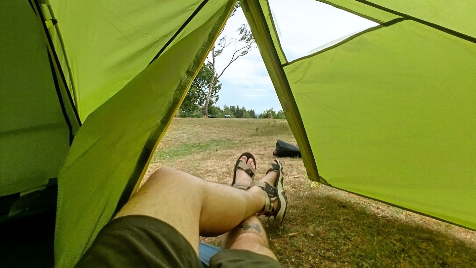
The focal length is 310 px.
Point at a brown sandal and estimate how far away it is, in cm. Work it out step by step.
Location: (274, 194)
Edge pixels: (274, 159), (275, 220)
Apparent size = sqrt((275 - 274)^2 + (220 - 159)^2) = 61 px
Real size: about 28.3 cm
Depth = focal length * real size / apparent size = 310 * 28.3 / 61 = 143.8 cm
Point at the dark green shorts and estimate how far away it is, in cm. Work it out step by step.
Location: (157, 248)
Edge pixels: (93, 242), (278, 262)
Apparent size = sqrt((278 - 93)^2 + (262 - 242)^2) = 186 px
Real size: about 45.1 cm
Depth = focal length * real size / apparent size = 310 * 45.1 / 186 = 75.2 cm
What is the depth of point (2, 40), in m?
1.24
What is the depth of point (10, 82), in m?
1.30
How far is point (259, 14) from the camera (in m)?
1.27
